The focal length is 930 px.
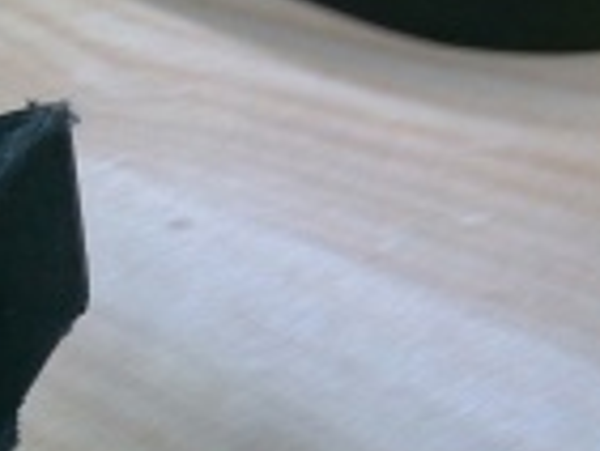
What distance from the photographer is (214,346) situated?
0.447 ft

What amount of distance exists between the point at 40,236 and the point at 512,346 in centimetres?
7.4

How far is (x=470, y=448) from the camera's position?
0.127m

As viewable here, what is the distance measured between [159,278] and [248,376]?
0.021 metres

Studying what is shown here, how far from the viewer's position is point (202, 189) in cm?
15.1

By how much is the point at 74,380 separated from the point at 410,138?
65mm

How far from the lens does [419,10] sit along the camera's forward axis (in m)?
0.162

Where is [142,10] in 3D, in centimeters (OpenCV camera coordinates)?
(-2.9, -4.0, 17.2)

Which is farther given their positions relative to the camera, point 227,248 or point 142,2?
point 142,2

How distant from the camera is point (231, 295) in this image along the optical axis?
14.0 cm

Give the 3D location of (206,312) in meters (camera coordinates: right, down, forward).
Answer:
(-0.013, 0.012, 0.139)

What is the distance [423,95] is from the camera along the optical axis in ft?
0.529

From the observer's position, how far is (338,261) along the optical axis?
0.143m

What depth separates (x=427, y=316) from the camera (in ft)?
0.453

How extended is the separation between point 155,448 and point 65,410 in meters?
0.013

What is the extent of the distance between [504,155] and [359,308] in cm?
3.8

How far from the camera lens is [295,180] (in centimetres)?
15.1

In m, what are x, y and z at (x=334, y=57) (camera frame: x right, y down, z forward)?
(0.006, -0.031, 0.166)

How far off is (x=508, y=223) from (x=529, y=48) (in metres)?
0.037
